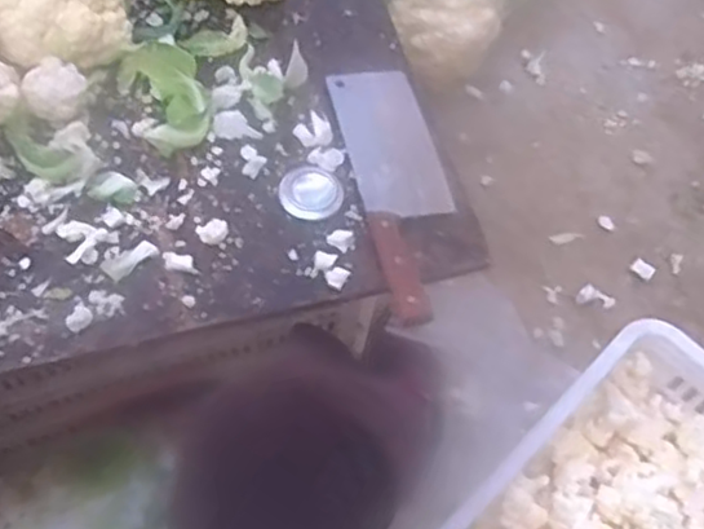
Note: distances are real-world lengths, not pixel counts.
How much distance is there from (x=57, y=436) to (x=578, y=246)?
737 mm

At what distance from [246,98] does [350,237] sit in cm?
19.9

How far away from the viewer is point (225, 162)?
82.4 cm

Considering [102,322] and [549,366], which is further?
[549,366]

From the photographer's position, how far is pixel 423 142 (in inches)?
33.59

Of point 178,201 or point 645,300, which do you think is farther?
point 645,300

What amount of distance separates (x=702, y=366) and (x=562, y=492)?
21.0cm

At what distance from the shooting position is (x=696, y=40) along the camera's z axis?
56.75 inches

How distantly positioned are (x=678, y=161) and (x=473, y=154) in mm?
336

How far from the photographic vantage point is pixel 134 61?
846mm

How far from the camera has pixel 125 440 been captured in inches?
36.25

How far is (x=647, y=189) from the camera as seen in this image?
4.113 ft

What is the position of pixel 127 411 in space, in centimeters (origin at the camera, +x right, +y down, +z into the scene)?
(-25.6, 16.7, 92.5)

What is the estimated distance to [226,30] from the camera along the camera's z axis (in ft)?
3.051

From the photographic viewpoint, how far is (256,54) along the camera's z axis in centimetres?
89.8

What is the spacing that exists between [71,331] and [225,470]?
27.8 cm

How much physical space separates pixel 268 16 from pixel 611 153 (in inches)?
24.30

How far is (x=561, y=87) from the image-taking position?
134.5 centimetres

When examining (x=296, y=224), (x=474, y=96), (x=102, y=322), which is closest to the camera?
(x=102, y=322)

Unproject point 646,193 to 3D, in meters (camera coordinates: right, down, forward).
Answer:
(0.445, -0.107, 1.250)

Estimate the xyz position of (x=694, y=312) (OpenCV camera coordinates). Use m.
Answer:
(0.476, 0.067, 1.152)

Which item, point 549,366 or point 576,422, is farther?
point 549,366

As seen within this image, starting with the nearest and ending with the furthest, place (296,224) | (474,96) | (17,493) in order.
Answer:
(296,224)
(17,493)
(474,96)
